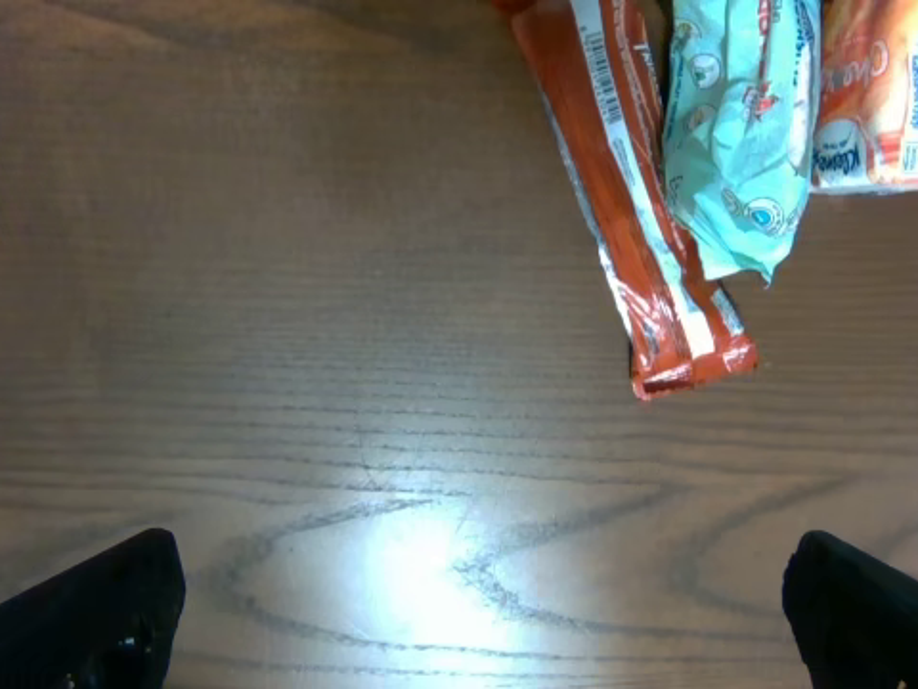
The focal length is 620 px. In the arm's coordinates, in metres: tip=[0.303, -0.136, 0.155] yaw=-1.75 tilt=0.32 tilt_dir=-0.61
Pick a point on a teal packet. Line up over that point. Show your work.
Teal packet: at (746, 41)
Where the gripper would land: (424, 360)
Error right in the image ≈ 0.105 m
Error up in the image ≈ 0.116 m
Image right, in the arm's axes = (cos(yaw), sin(yaw)) = (cos(-1.75), sin(-1.75)) = (-0.178, -0.984)
Image up, in the arm's axes = (-sin(yaw), cos(yaw)) = (0.984, -0.178)
Move = error right × image right + error up × image up = 0.105 × (-0.178, -0.984) + 0.116 × (0.984, -0.178) = (0.095, -0.124) m
Target = tip + move = (0.303, -0.136) + (0.095, -0.124) = (0.398, -0.260) m
Distance to move = √(0.095² + (-0.124)²) = 0.156 m
Lined up before the move (within 0.02 m)? 0.156 ≥ 0.02, so no
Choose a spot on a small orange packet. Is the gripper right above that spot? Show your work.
Small orange packet: at (580, 37)
Where the gripper would land: (424, 360)
Error right in the image ≈ 0.053 m
Error up in the image ≈ 0.118 m
Image right, in the arm's axes = (cos(yaw), sin(yaw)) = (cos(-1.75), sin(-1.75)) = (-0.178, -0.984)
Image up, in the arm's axes = (-sin(yaw), cos(yaw)) = (0.984, -0.178)
Move = error right × image right + error up × image up = 0.053 × (-0.178, -0.984) + 0.118 × (0.984, -0.178) = (0.107, -0.073) m
Target = tip + move = (0.303, -0.136) + (0.107, -0.073) = (0.410, -0.209) m
Distance to move = √(0.107² + (-0.073)²) = 0.130 m
Lined up (within 0.02 m)? 0.130 ≥ 0.02, so no
